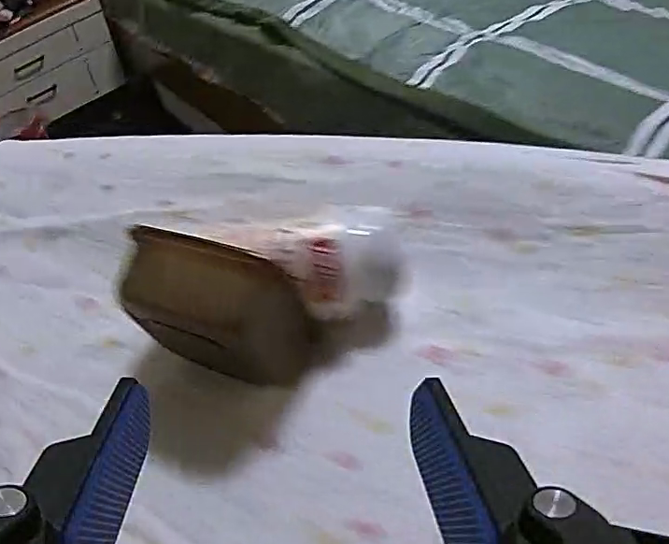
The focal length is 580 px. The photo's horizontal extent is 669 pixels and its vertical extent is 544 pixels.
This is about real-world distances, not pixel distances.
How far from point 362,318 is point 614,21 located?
0.840 meters

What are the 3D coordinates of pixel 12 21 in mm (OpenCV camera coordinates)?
(-1004, -791, 1481)

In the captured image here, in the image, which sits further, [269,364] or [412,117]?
[412,117]

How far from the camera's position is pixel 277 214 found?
0.285m

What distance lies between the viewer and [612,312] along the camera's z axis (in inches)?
8.97

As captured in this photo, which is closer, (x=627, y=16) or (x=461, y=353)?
(x=461, y=353)

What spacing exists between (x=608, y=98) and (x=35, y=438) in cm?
69.8

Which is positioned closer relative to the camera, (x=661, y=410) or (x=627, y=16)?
(x=661, y=410)

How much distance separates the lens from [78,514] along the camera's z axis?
0.242ft

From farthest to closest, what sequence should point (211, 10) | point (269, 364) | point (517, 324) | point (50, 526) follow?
1. point (211, 10)
2. point (517, 324)
3. point (269, 364)
4. point (50, 526)

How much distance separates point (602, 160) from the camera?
0.874ft

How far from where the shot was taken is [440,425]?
10.3cm

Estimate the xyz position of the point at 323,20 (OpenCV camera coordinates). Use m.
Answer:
(-0.013, -0.450, 0.961)

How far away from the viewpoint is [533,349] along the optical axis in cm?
22.3

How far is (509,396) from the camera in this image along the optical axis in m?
0.211

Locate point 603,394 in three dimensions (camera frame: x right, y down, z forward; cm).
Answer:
(10.6, 4.8, 20.4)

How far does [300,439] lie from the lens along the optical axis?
0.209 m

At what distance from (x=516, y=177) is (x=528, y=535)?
22.0 centimetres

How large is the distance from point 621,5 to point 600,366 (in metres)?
0.920

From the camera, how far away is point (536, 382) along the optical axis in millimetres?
213

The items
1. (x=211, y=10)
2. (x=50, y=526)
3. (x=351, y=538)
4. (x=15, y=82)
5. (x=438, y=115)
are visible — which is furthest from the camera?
(x=15, y=82)

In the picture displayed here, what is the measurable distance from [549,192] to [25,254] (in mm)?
284

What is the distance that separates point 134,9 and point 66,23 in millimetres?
298
